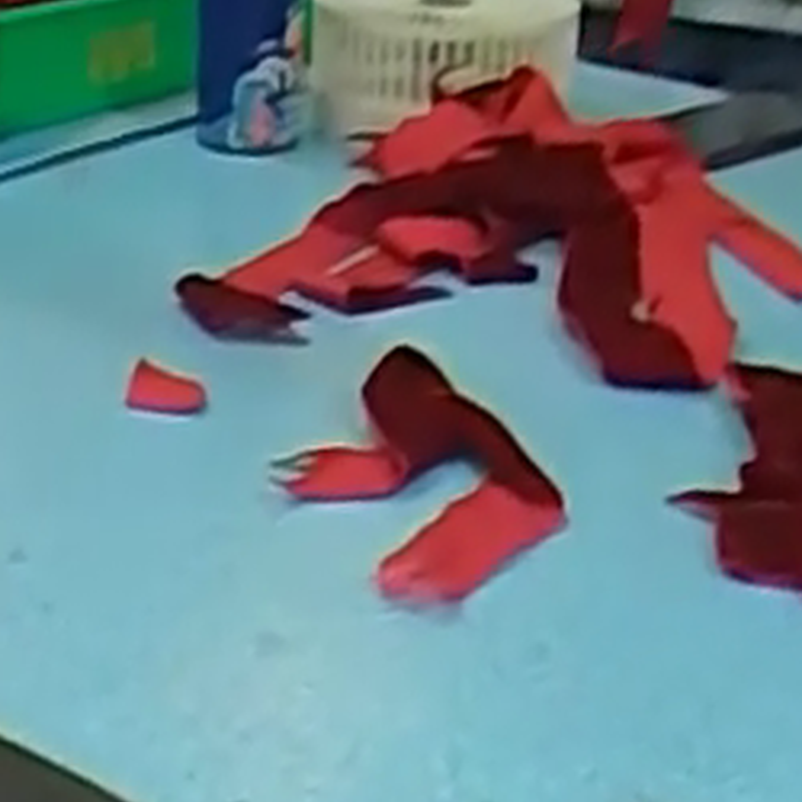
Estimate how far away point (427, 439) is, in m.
0.705
